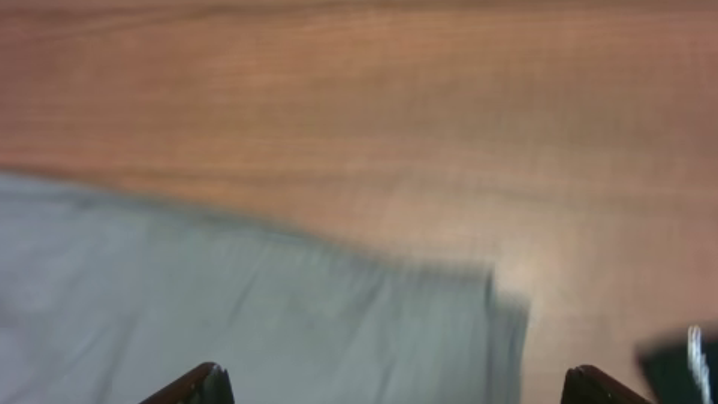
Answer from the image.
With 12 o'clock as straight ahead, which is closer to the direction of the shorts at column 222, row 335 for a viewer in front of the camera looking back at it: 9 o'clock or 3 o'clock?
(A) 3 o'clock
(B) 9 o'clock
-> A
To centre the shorts at column 222, row 335 in the photo, should the shorts at column 222, row 335 be slid left or right, as seen from the camera?
(A) right
(B) left
-> A
